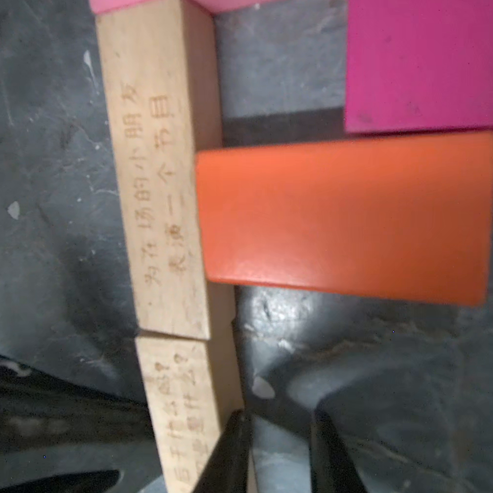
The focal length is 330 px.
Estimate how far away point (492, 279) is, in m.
0.072
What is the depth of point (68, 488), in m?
0.102
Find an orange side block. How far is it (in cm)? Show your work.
Pixel: (364, 217)
Endpoints: (199, 218), (491, 218)
Size in pixels = 491 - 199 = 292 px
Physical size ≈ 6.0 cm
Depth = focal length × physical size / size in pixels = 330 × 6.0 / 292 = 6.8 cm
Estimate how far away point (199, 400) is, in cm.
9.3
